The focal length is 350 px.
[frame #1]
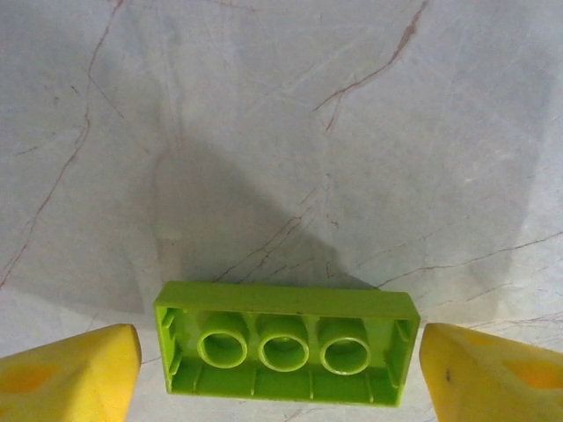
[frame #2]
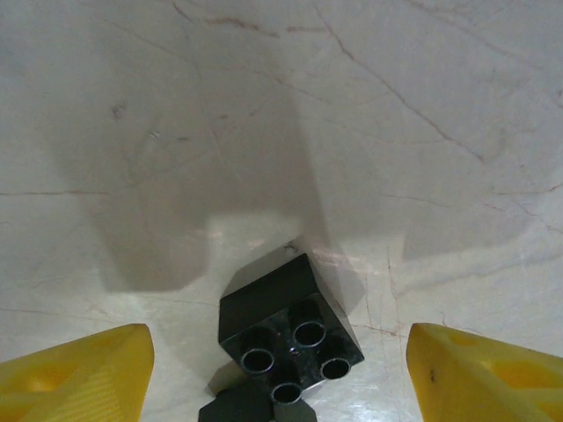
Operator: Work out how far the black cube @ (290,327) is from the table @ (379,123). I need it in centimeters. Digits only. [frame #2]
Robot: 6.0
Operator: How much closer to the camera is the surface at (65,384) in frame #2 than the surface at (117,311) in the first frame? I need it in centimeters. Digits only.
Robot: 4.0
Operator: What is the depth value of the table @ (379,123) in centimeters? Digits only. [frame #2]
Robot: 9.3
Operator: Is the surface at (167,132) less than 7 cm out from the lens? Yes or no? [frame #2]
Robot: no
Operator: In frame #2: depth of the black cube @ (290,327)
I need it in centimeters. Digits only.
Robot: 9.2
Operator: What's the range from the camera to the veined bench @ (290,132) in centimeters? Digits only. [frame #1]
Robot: 7.9
